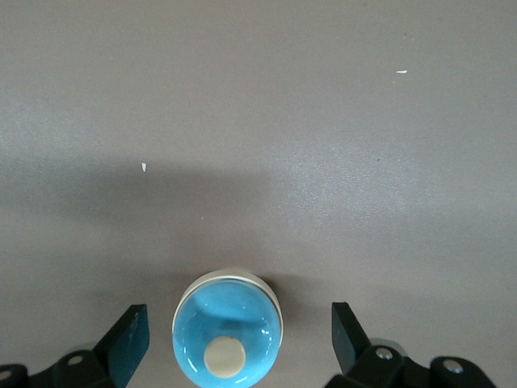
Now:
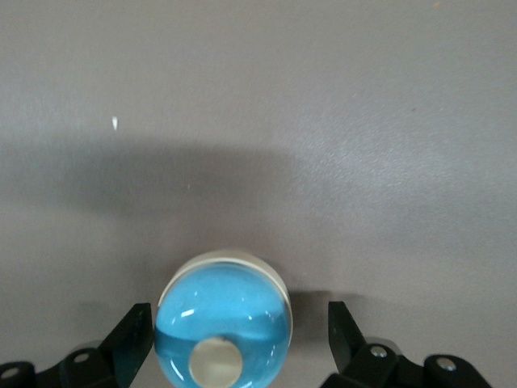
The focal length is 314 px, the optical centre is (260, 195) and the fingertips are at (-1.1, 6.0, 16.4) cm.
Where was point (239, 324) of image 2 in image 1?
[242, 326]
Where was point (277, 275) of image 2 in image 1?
[270, 288]
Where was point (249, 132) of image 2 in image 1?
[240, 158]
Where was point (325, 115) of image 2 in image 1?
[307, 148]
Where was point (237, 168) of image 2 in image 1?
[231, 189]
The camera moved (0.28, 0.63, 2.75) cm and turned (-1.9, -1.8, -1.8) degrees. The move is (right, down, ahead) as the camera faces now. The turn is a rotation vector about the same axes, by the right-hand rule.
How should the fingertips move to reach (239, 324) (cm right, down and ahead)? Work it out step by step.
In image 1: (242, 326)
Lens distortion: small
Corrected for the turn = (242, 326) rotated by (1.9, 1.8, 1.8) degrees = (248, 313)
Shift in y = 313 - 324 = -11 px
Pixels from centre = 313 - 195 = 118 px
Depth = (focal length * move down - pixels from centre * move ahead) / shift = (314 * 0.63 - 118 * 2.75) / (-11) = (197.82 - 324.5) / (-11) = -126.68 / (-11) = 11.5 cm
Right of the camera = (x - centre x) * depth / focal length = (239 - 260) * 11.5 / 314 = -0.8 cm
Down from the camera = (y - centre y) * depth / focal length = (324 - 195) * 11.5 / 314 = 4.7 cm
From the fingertips = (right, down, depth) - fingertips = (-0.8, 4.7, 11.5) - (-1.1, 6.0, 16.4) = (0.3, -1.3, -4.9) cm
Between the fingers? maybe
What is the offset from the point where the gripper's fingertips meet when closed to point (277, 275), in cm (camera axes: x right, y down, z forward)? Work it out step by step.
In image 1: (270, 288)
Lens distortion: small
Corrected for the turn = (270, 288) rotated by (1.9, 1.8, 1.8) degrees = (277, 277)
Shift in y = 277 - 275 = 2 px, too small to triangulate
Estimated depth ~ 15.1 cm
Right of the camera = (x - centre x) * depth / focal length = (277 - 260) * 15.1 / 314 = 0.8 cm
Down from the camera = (y - centre y) * depth / focal length = (275 - 195) * 15.1 / 314 = 3.8 cm
From the fingertips = (right, down, depth) - fingertips = (0.8, 3.8, 15.1) - (-1.1, 6.0, 16.4) = (1.9, -2.2, -1.3) cm
Between the fingers? no
